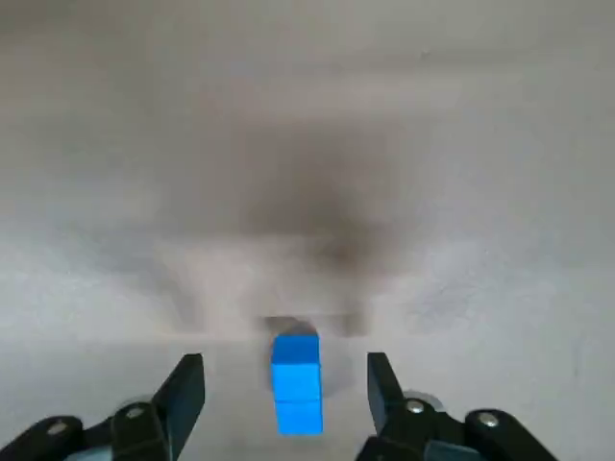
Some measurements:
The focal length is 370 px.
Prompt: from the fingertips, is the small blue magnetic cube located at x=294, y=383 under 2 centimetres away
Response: Yep.

